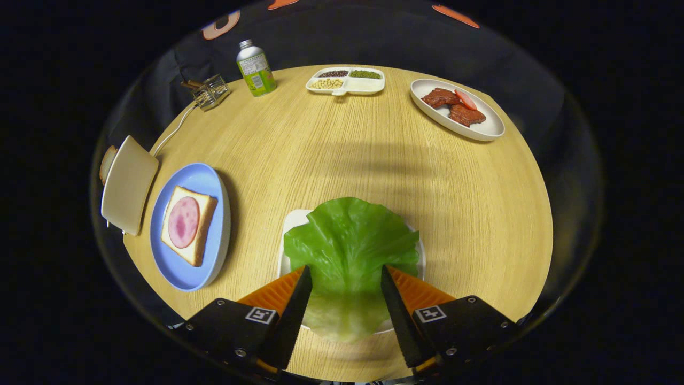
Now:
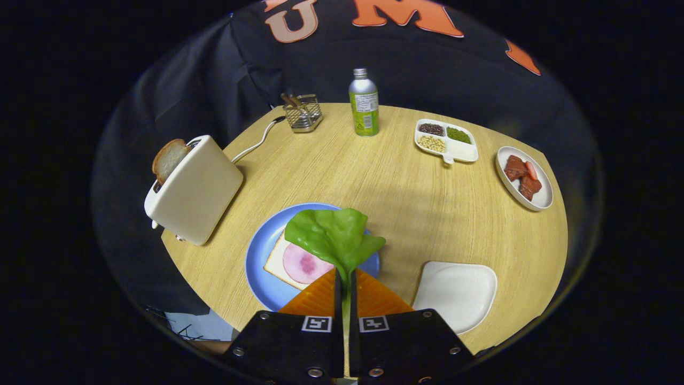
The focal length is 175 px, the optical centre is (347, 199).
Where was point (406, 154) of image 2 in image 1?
[295, 100]
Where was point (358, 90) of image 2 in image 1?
[243, 57]
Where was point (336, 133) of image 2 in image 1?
[237, 100]
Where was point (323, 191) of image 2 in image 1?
[209, 155]
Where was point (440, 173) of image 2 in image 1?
[330, 108]
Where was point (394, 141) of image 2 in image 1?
[288, 92]
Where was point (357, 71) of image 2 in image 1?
[242, 43]
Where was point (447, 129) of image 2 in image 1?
[352, 72]
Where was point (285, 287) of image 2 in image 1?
[178, 259]
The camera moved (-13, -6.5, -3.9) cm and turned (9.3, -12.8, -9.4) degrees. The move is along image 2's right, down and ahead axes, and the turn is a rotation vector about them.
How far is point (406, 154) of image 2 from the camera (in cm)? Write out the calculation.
Match in image 1: (295, 100)
Lens distortion: too large to triangulate
Estimated depth ~ 35.6 cm
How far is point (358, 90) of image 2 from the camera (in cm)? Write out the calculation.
Match in image 1: (243, 57)
Lens distortion: too large to triangulate
Estimated depth ~ 29.4 cm
